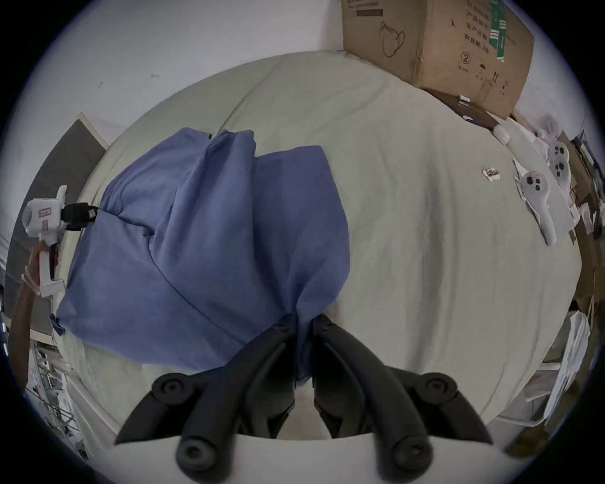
Question: Say whether the surface at 314,261 is located less than 10 in from the camera that shot this.
Answer: Yep.

Question: the depth at the surface at 329,109, in inches? Tell me briefly.
Answer: Depth: 8.4 in.

Question: Estimate the distance between the camera and the surface at 379,302. Report lengths in inches. Answer in a sentence.
Answer: It's 4.4 in away.

Question: Which of these two is further from the camera: the surface at 276,299, the surface at 212,123? Answer in a sentence.
Answer: The surface at 212,123 is the farther one.

